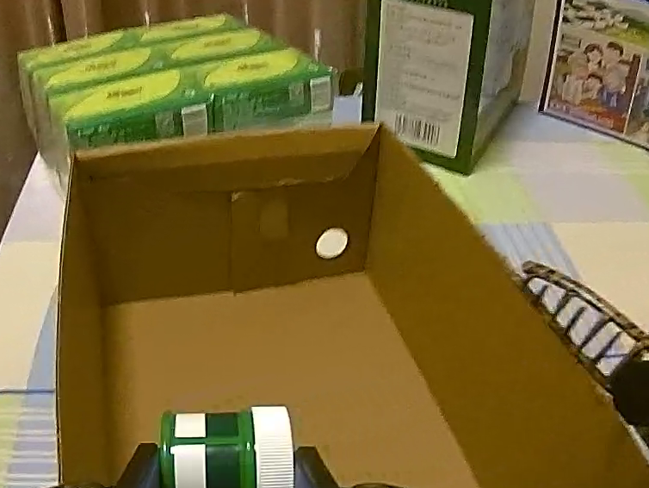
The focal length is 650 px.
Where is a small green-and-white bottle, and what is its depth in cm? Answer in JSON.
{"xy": [225, 467], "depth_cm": 13.4}
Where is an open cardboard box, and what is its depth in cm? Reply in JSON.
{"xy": [453, 271], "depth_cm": 35.1}
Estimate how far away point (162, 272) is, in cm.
46.3
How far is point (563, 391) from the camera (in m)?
0.26
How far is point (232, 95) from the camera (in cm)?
55.2
